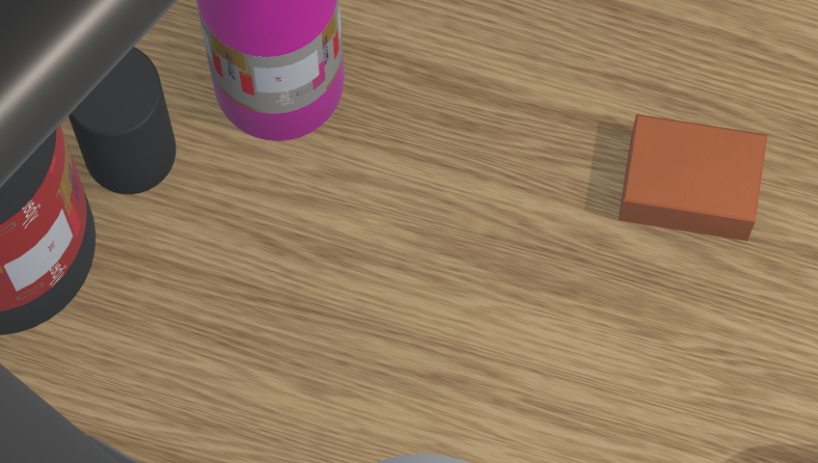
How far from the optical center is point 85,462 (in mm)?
895

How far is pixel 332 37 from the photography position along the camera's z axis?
126.8cm

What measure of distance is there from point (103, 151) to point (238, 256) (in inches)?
3.49

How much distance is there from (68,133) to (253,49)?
153 mm

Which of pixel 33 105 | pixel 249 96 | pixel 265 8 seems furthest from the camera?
pixel 249 96

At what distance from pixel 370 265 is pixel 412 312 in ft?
0.093

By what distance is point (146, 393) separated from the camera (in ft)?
4.330

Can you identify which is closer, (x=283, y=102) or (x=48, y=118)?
(x=48, y=118)

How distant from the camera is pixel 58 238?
4.107 ft

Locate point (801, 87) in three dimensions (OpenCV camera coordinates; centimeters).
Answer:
(17.9, -6.6, 135.9)

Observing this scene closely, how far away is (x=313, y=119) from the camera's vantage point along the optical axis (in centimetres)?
133.8

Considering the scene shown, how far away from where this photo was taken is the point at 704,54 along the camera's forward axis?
1.363m

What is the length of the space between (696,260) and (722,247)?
1.3cm

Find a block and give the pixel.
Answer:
(693, 177)

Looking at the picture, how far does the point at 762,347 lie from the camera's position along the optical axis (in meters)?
1.325

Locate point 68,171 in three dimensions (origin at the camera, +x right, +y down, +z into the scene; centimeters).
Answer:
(-14.1, -2.5, 123.1)

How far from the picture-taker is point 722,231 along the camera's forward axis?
52.34 inches

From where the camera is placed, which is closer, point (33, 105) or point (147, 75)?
point (33, 105)
